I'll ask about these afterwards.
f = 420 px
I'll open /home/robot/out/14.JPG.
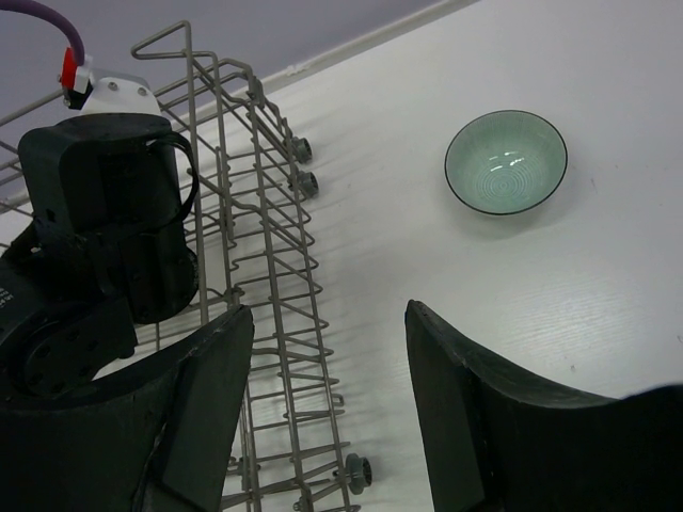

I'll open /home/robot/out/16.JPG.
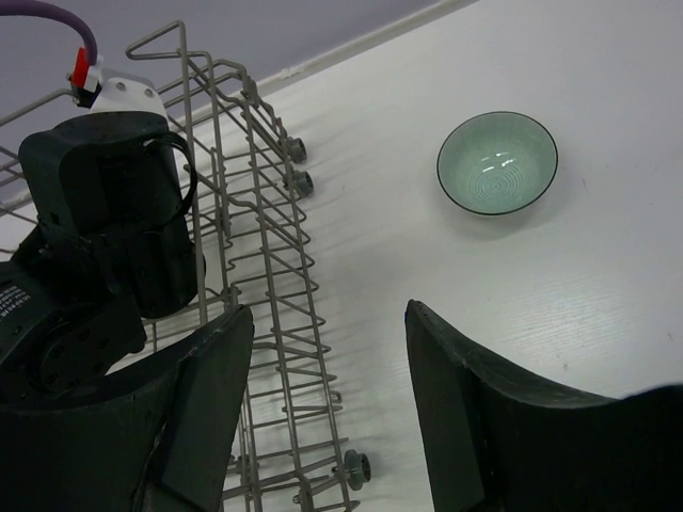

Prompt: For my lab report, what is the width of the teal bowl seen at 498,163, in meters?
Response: I'd put it at 0.112 meters.

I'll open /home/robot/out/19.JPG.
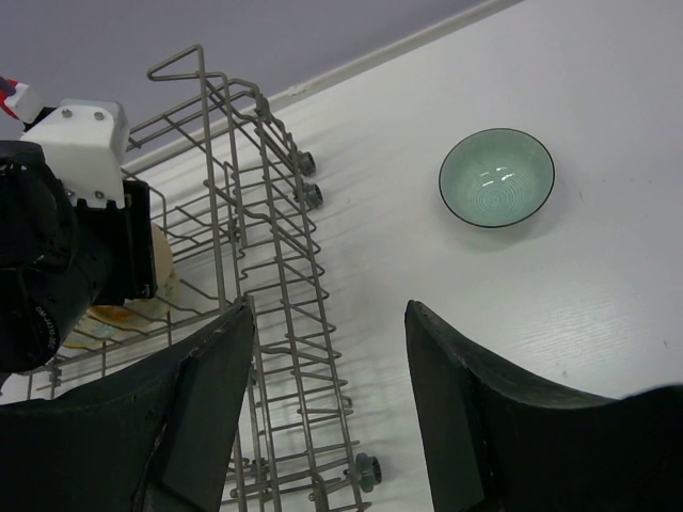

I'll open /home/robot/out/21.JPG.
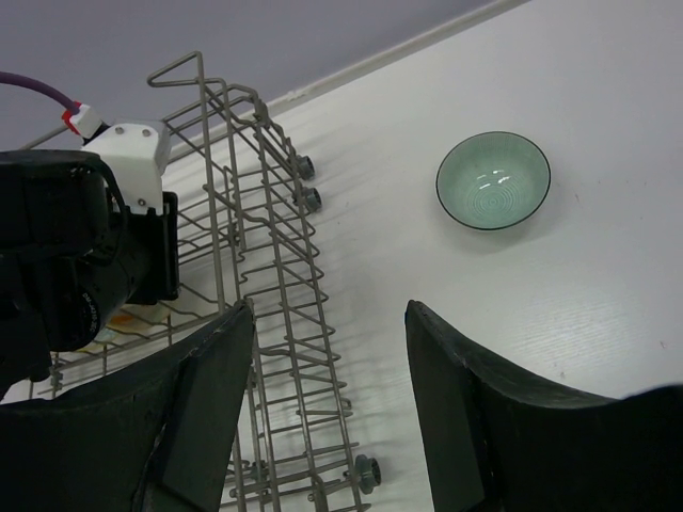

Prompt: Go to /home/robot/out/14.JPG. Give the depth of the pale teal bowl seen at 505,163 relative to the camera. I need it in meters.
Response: That's 0.441 meters.

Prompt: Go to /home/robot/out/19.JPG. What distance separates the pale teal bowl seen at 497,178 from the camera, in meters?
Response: I'd say 0.470 meters.

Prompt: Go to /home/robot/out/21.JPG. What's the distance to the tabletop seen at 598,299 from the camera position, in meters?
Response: Somewhere near 0.410 meters.

